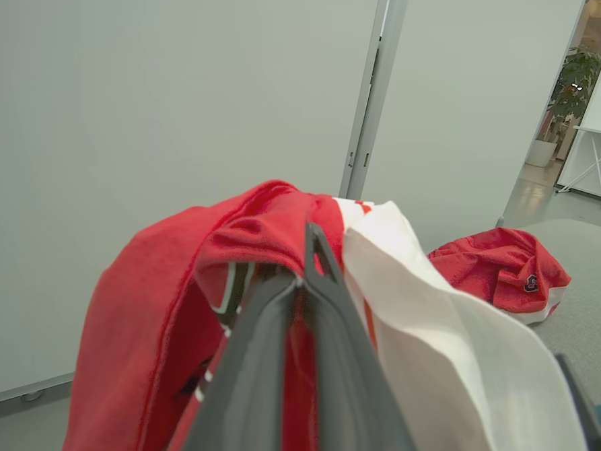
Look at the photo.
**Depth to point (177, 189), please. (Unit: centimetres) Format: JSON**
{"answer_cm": 57.4}

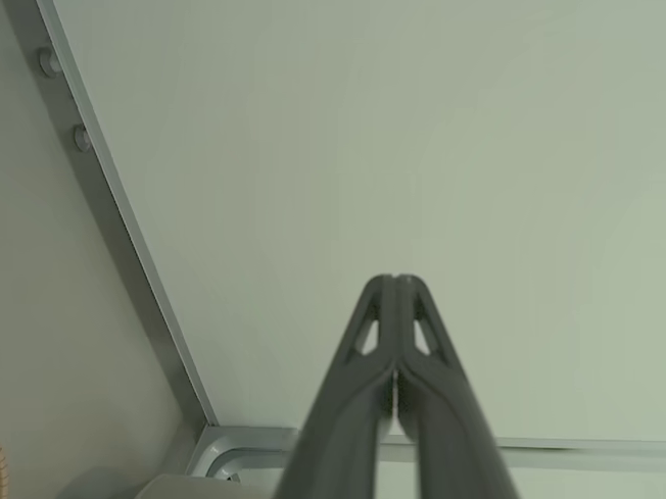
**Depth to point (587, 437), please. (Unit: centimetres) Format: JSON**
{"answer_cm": 79.3}

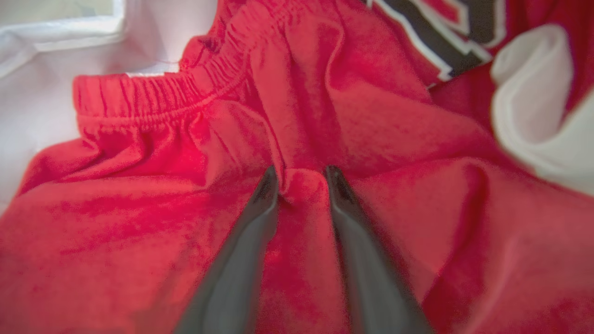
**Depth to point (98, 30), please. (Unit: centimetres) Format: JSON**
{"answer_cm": 8.9}

